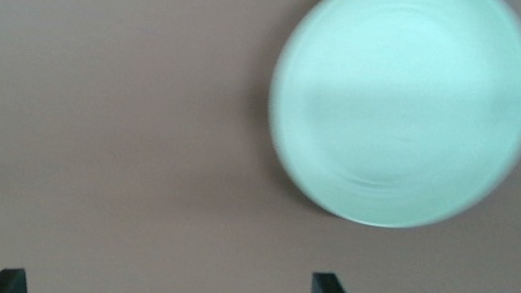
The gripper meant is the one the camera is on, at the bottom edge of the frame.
The gripper tips — how far from the plate near (404, 95)? Round it.
=> 13 in
